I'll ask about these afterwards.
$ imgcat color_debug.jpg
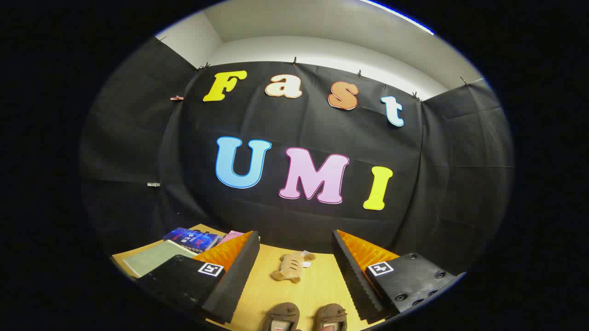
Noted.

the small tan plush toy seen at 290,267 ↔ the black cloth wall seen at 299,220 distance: 356 millimeters
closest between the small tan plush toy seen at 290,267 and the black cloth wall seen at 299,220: the small tan plush toy
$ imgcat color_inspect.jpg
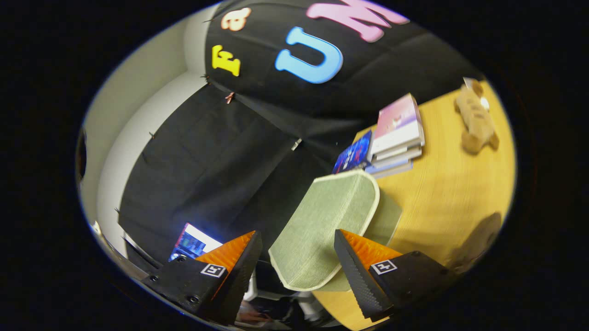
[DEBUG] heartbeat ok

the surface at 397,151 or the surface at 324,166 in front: the surface at 397,151
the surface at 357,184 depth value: 239 millimeters
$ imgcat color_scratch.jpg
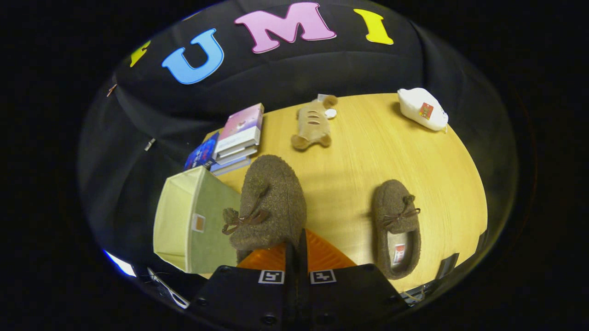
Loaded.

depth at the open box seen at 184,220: 363 millimeters
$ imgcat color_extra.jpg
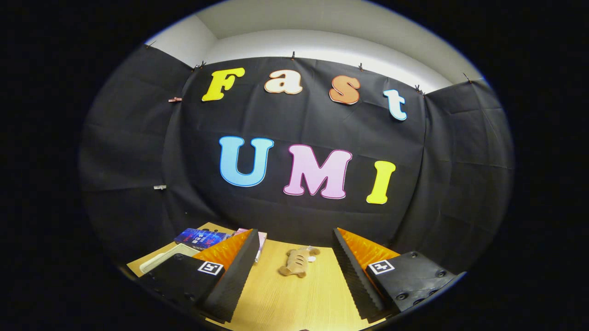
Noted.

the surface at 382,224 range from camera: 870 millimeters
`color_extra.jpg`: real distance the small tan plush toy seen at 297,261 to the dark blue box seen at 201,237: 496 millimeters
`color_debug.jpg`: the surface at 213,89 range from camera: 886 millimeters
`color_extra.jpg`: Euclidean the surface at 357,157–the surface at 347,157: 65 millimeters
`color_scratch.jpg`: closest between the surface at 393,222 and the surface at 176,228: the surface at 393,222
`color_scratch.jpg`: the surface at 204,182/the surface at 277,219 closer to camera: the surface at 277,219
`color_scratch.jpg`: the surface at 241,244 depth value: 105 millimeters
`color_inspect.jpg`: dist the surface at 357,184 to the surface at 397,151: 201 millimeters
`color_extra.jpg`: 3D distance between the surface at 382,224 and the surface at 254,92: 1339 millimeters
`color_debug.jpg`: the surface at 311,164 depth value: 839 millimeters
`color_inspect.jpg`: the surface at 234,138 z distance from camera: 1058 millimeters
